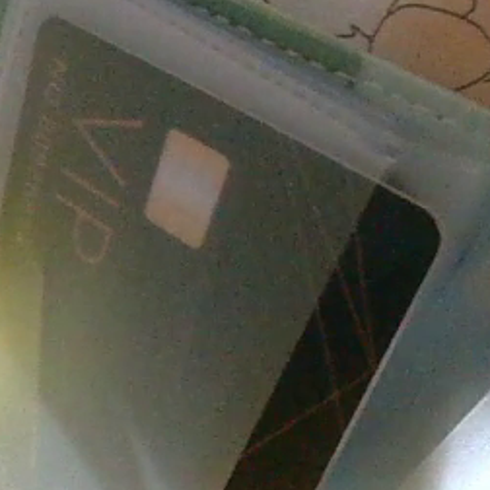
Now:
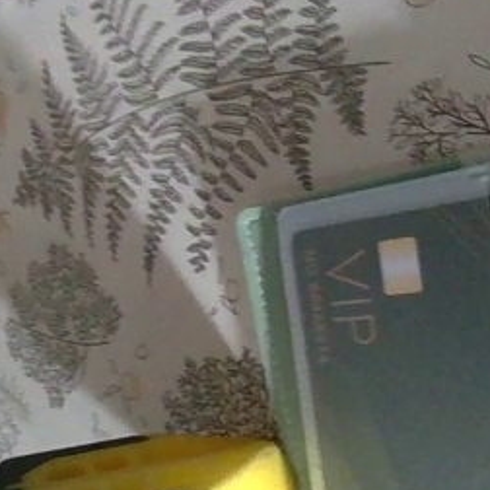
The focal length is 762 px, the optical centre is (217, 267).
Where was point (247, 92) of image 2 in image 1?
out of view
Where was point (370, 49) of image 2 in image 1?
out of view
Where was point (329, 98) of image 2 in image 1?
out of view
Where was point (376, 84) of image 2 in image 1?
out of view
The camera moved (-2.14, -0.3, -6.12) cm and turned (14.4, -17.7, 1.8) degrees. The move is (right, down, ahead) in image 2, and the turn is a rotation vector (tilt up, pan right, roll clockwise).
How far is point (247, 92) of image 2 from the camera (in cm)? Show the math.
In image 1: out of view, so can't triangulate
Depth by eye ~ 19.2 cm
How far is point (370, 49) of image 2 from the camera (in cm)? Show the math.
In image 1: out of view, so can't triangulate
Depth by eye ~ 16.5 cm
